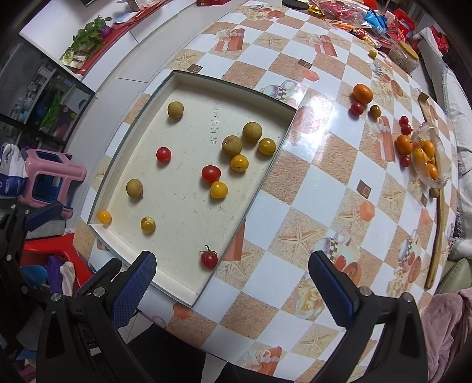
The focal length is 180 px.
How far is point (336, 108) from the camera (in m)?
0.23
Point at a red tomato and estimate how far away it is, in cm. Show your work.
Position in the image: (210, 173)
Edges: (202, 169), (219, 178)
Size in pixels = √((219 − 202)² + (178 − 169)²) = 19 px
Physical size ≈ 2.4 cm
Distance from the camera = focal length × physical size / size in pixels = 180 × 2.4 / 19 = 22.7 cm
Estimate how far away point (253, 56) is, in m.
0.26
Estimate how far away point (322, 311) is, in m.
0.21
